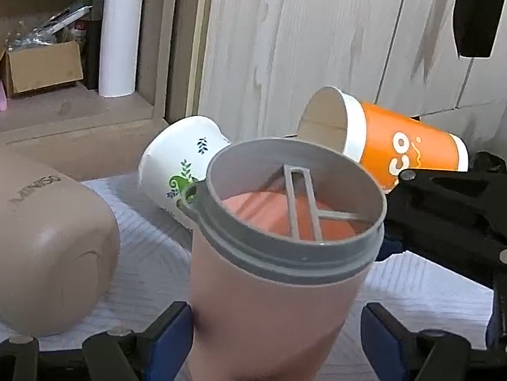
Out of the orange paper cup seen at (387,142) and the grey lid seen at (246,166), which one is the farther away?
the orange paper cup
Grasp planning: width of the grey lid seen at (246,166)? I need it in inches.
2.3 in
